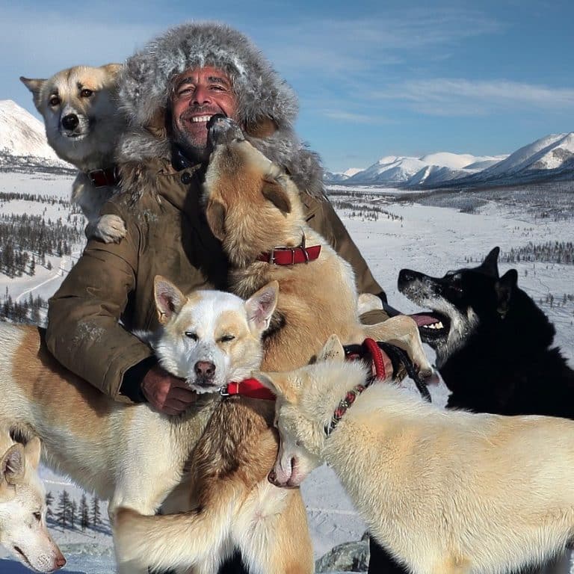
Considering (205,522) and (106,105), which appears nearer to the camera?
(205,522)

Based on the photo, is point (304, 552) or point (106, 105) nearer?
point (304, 552)

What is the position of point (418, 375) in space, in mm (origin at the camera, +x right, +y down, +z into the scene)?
(677, 455, 3244)

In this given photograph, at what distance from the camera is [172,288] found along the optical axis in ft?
9.40

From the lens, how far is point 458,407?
437 centimetres

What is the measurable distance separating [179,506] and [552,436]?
172cm

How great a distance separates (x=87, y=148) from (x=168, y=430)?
257 cm

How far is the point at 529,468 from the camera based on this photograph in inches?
103

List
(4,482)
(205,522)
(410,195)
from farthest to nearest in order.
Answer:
1. (410,195)
2. (4,482)
3. (205,522)

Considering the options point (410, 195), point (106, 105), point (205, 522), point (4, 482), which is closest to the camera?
point (205, 522)

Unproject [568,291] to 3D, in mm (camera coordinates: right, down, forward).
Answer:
(5730, 99, 12867)

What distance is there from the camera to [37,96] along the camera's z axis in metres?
5.21

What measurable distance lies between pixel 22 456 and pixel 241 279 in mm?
1375

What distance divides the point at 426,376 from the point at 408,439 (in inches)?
21.5

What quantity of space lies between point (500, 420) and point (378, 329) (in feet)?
2.55

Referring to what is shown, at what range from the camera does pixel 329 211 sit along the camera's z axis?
378cm

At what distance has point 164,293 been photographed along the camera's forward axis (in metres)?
2.91

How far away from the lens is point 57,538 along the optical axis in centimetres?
569

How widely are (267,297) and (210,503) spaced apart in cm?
92

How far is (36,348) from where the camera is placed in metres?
3.24

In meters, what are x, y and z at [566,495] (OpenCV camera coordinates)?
(1.13, 0.85, 2.56)

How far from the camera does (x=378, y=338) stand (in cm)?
325

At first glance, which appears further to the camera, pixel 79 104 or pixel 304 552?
pixel 79 104
